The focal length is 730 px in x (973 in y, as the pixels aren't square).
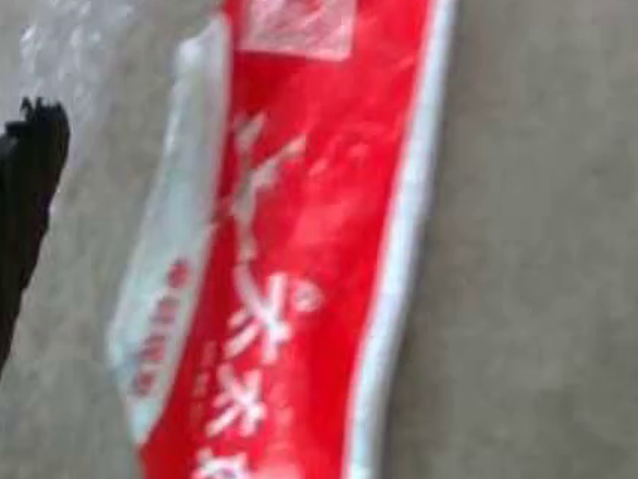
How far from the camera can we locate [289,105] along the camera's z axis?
23.4cm

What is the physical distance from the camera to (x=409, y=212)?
8.90 inches

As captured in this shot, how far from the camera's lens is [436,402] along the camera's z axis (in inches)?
9.05

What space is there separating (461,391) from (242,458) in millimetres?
70

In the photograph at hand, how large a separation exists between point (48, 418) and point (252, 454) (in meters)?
0.093

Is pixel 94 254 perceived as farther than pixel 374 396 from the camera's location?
Yes

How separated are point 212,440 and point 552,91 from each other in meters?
0.135

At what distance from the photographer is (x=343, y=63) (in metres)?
0.231

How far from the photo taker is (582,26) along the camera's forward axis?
0.222m

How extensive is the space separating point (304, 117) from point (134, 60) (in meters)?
0.084

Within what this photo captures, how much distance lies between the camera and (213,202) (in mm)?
238

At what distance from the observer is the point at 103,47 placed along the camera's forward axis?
0.283m

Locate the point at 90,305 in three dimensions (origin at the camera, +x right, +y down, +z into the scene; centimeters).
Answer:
(-8.6, 1.8, 27.5)

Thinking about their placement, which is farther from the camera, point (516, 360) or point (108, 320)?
point (108, 320)

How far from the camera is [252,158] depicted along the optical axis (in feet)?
0.772

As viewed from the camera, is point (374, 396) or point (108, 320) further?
point (108, 320)

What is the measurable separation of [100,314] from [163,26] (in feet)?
0.279

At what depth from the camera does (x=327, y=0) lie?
23.2 cm

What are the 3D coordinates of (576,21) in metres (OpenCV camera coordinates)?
(0.080, -0.051, 0.223)

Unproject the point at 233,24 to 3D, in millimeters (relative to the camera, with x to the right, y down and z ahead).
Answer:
(-29, -54, 237)

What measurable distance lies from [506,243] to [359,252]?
0.045 m
